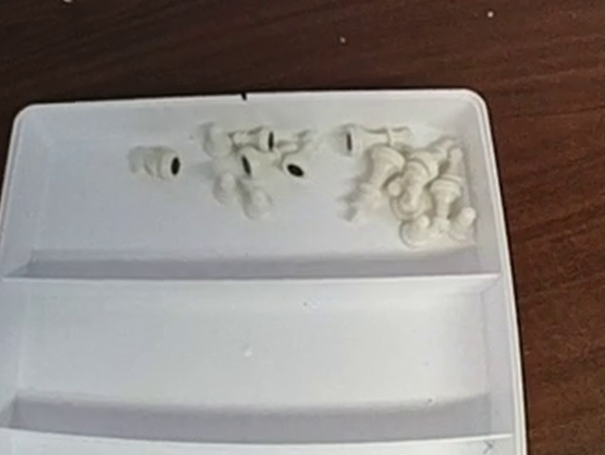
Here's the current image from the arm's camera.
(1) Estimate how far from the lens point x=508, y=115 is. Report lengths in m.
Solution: 0.379 meters
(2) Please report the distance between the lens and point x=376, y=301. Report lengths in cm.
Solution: 33.1 centimeters
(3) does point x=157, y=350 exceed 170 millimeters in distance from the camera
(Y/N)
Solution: Y
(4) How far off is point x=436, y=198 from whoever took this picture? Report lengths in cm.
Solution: 34.4 centimeters
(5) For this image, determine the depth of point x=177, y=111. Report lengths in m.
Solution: 0.346 meters
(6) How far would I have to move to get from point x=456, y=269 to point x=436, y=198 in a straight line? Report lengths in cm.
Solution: 4.2 centimeters
